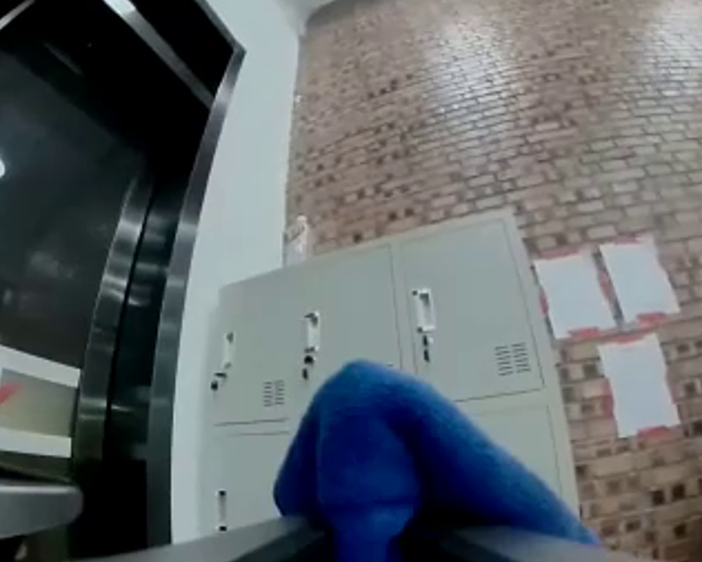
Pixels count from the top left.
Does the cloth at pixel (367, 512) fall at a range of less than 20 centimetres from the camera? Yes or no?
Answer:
Yes
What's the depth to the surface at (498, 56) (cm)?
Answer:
163.6
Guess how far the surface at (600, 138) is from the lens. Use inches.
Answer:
46.4
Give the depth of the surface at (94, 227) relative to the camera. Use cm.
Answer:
96.3
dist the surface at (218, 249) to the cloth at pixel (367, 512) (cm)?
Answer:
123.5
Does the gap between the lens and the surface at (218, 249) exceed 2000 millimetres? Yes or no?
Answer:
No
